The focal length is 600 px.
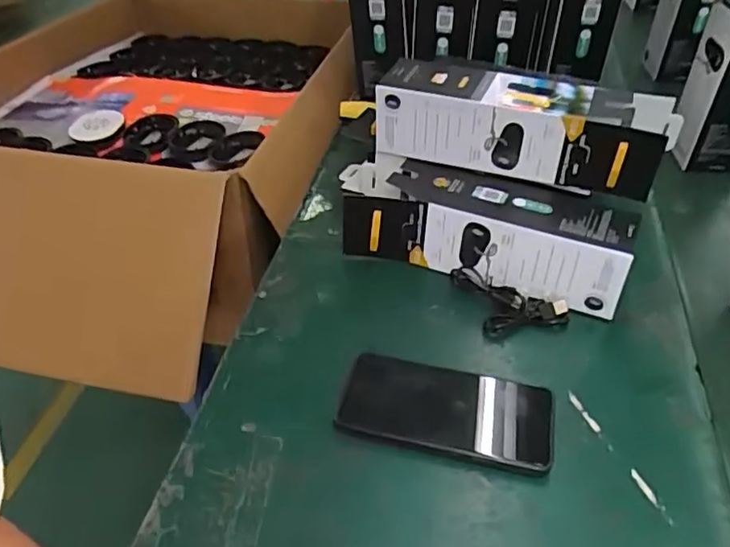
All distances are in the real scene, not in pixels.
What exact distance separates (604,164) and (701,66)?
300mm

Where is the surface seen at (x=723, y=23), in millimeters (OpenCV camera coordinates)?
(412, -287, 687)

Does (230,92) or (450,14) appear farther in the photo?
(230,92)

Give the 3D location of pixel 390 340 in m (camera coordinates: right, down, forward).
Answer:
(0.023, 0.059, 0.528)

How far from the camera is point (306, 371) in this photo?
20.10 inches

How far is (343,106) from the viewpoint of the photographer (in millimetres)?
791

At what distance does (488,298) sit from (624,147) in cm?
17.8

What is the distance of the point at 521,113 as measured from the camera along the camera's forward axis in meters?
0.551

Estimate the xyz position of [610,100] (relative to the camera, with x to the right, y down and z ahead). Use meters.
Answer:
(0.229, -0.161, 0.557)

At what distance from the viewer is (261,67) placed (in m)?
1.269

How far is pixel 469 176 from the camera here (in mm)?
593

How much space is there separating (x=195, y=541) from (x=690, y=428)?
1.230 feet

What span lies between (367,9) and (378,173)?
283 millimetres

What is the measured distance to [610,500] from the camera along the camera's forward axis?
42.4 cm

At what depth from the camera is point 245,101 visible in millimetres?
1086

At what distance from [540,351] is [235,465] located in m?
0.272

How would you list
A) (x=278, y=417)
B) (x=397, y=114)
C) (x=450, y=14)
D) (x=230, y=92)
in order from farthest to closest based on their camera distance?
(x=230, y=92) → (x=450, y=14) → (x=397, y=114) → (x=278, y=417)

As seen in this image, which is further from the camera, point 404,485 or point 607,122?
point 607,122

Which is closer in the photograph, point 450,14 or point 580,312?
point 580,312

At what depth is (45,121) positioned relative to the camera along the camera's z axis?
103.4 centimetres

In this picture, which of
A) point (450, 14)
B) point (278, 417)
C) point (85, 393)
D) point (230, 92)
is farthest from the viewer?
point (85, 393)

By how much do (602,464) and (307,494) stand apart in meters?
0.219

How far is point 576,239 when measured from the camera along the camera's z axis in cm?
52.4
